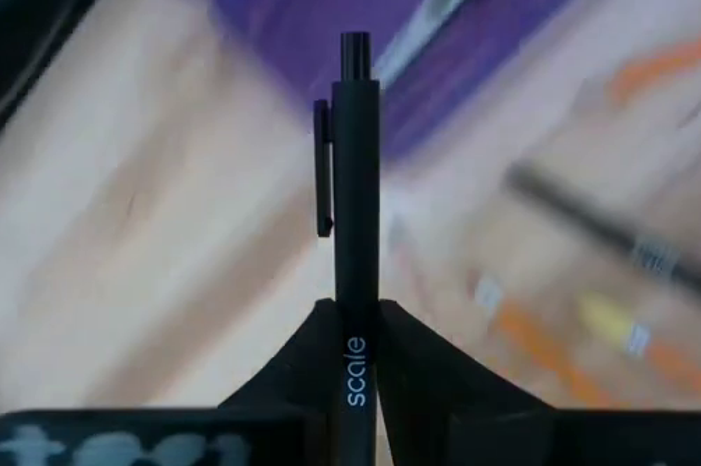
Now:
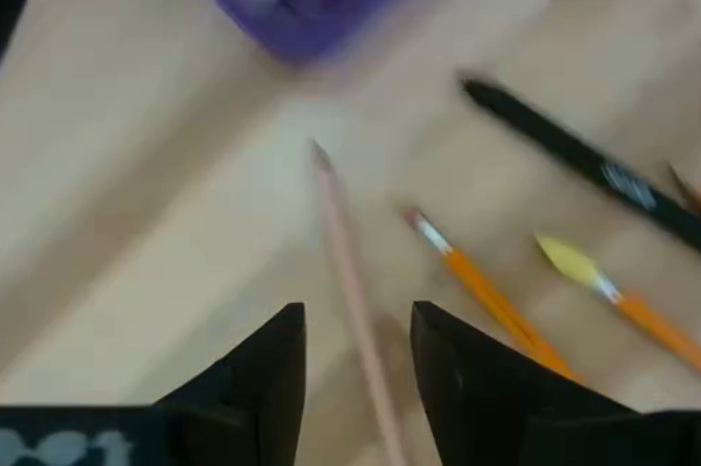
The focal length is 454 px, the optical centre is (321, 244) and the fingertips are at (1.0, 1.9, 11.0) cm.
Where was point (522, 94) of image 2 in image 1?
[564, 179]
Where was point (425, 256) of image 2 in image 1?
[484, 309]
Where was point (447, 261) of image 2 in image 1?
[500, 311]
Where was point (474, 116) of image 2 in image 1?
[523, 199]
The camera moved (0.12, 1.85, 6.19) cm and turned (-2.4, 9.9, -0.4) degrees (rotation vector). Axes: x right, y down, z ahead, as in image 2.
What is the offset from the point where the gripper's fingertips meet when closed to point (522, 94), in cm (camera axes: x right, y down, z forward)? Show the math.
Match in image 1: (564, 179)
Lens distortion: small
With the camera's turn undone = (564, 179) rotated by (2.4, -9.9, 0.4) degrees = (472, 166)
Disparity in y = 166 - 94 = 72 px
Pixels from centre = 166 - 244 = -78 px
Depth = (focal length * move down - pixels from centre * move ahead) / disparity = (454 * 1.85 - (-78) * 6.19) / 72 = (839.9 - (-482.82)) / 72 = 1322.72 / 72 = 18.4 cm
Right of the camera = (x - centre x) * depth / focal length = (522 - 321) * 18.4 / 454 = 8.1 cm
Down from the camera = (y - centre y) * depth / focal length = (94 - 244) * 18.4 / 454 = -6.1 cm
Offset = (right, down, depth) - fingertips = (8.1, -6.1, 18.4) - (1.0, 1.9, 11.0) = (7.1, -8.0, 7.4) cm
Between the fingers? no
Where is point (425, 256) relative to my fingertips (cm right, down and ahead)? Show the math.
Match in image 1: (484, 309)
Lens distortion: small
With the camera's turn undone = (484, 309) rotated by (2.4, -9.9, 0.4) degrees = (399, 288)
Disparity in y = 288 - 256 = 32 px
Pixels from centre = 288 - 244 = 44 px
Depth = (focal length * move down - pixels from centre * move ahead) / disparity = (454 * 1.85 - 44 * 6.19) / 32 = (839.9 - 272.36) / 32 = 567.54 / 32 = 17.7 cm
Right of the camera = (x - centre x) * depth / focal length = (425 - 321) * 17.7 / 454 = 4.1 cm
Down from the camera = (y - centre y) * depth / focal length = (256 - 244) * 17.7 / 454 = 0.5 cm
Offset = (right, down, depth) - fingertips = (4.1, 0.5, 17.7) - (1.0, 1.9, 11.0) = (3.1, -1.4, 6.7) cm
Between the fingers? no
